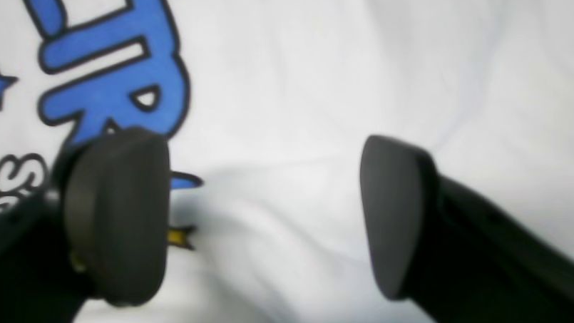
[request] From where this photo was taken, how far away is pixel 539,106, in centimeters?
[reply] 15.6 centimeters
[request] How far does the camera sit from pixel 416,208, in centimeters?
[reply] 7.9 centimeters
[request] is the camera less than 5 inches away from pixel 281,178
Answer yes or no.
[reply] no
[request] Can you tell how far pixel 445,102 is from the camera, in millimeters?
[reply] 163 millimeters
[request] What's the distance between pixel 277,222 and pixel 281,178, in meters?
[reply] 0.019 meters
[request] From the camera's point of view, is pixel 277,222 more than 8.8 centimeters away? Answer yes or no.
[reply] yes
